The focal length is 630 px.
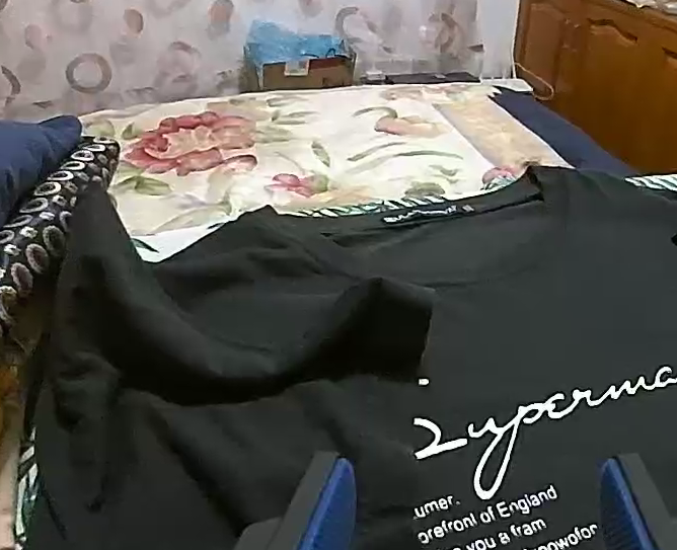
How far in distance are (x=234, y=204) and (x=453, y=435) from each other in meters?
0.780

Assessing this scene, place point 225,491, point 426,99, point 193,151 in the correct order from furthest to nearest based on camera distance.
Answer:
point 426,99
point 193,151
point 225,491

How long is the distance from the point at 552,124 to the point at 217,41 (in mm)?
1181

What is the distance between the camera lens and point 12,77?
1.799 meters

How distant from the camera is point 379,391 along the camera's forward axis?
25.7 cm

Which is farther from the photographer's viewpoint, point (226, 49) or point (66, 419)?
point (226, 49)

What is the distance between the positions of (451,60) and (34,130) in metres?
2.083

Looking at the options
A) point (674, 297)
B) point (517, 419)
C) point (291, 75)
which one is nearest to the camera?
point (517, 419)

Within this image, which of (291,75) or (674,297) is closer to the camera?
(674,297)

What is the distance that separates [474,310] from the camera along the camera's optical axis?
30.7 centimetres

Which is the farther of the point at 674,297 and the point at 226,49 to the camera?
the point at 226,49

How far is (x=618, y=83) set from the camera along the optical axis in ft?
5.632

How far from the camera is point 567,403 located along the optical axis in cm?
25.2

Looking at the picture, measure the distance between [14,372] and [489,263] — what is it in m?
0.250

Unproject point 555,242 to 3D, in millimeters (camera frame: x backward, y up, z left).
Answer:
(-361, 20, -131)

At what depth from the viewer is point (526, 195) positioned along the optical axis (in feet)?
1.334

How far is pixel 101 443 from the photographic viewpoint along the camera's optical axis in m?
0.227

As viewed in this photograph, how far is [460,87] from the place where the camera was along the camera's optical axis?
4.998 ft

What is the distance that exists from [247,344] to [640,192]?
0.955 feet

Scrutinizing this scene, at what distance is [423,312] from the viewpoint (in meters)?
0.254

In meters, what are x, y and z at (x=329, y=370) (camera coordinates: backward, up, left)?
(-0.261, -0.040, 0.004)

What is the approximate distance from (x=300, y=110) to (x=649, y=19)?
103.8 cm

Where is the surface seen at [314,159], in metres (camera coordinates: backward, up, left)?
(-1.150, 0.213, 0.048)
